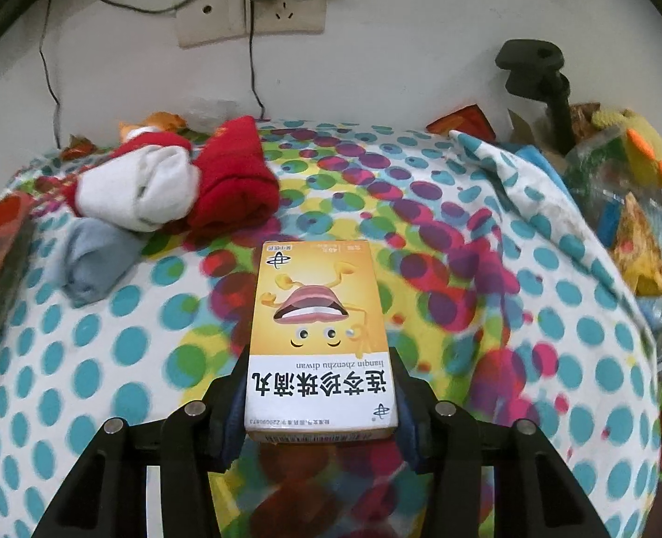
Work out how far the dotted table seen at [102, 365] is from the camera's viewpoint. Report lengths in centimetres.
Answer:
~11.5 centimetres
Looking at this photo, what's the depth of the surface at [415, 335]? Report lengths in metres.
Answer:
~0.139 metres
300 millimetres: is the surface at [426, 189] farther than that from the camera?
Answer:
no
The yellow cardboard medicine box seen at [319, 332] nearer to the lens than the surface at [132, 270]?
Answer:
yes
